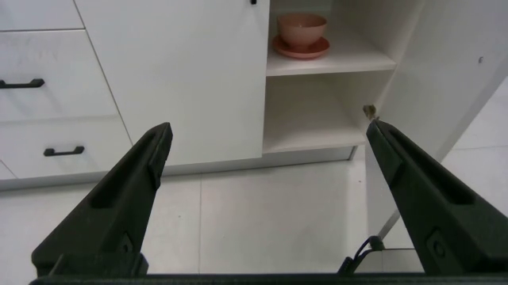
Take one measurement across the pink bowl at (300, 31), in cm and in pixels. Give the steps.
Actual size: about 12.9 cm
Edges: (279, 31), (324, 31)
Size in pixels = 324 - 279 = 45 px
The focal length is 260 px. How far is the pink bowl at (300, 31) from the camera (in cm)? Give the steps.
Distance = focal length * actual size / size in pixels = 260 * 12.9 / 45 = 74.5 cm
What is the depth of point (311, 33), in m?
0.73
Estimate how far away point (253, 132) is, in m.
0.80
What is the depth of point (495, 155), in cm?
105.4
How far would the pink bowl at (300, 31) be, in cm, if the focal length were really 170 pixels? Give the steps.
Distance = focal length * actual size / size in pixels = 170 * 12.9 / 45 = 48.7 cm
